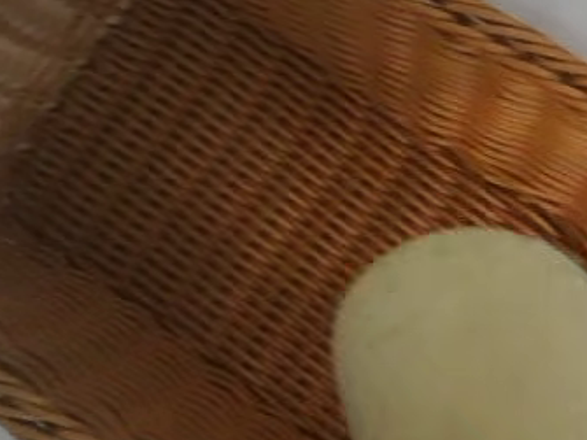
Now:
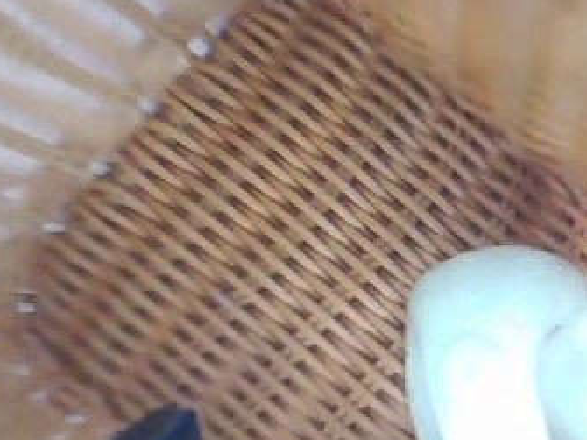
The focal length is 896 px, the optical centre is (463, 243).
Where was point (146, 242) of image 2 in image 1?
[87, 152]
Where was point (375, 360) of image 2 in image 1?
[248, 220]
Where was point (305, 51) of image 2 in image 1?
[185, 18]
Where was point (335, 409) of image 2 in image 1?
[222, 254]
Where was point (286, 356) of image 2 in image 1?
[188, 223]
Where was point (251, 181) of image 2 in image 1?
[156, 107]
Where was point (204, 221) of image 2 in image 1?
[125, 136]
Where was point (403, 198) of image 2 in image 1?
[261, 114]
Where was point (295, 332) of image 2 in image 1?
[193, 206]
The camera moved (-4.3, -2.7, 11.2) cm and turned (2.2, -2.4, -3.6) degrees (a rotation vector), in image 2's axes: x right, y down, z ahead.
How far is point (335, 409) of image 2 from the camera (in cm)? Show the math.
In image 1: (222, 254)
Lens distortion: small
Without the rotation = (222, 254) rotated by (-2.2, 2.4, 3.6) degrees = (260, 274)
Disparity in y = 274 - 409 = -135 px
Pixels from centre = 274 - 243 = 31 px
Depth = (focal length * move down - pixels from centre * move ahead) / disparity = (896 * (-2.7) - 31 * 11.2) / (-135) = (-2419.2 - 347.2) / (-135) = -2766.4 / (-135) = 20.5 cm
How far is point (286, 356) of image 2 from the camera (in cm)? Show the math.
In image 1: (188, 223)
Lens distortion: small
Without the rotation = (188, 223) rotated by (-2.2, 2.4, 3.6) degrees = (229, 242)
Disparity in y = 242 - 356 = -114 px
Pixels from centre = 242 - 243 = -1 px
Depth = (focal length * move down - pixels from centre * move ahead) / disparity = (896 * (-2.7) - (-1) * 11.2) / (-114) = (-2419.2 - (-11.2)) / (-114) = -2408 / (-114) = 21.1 cm
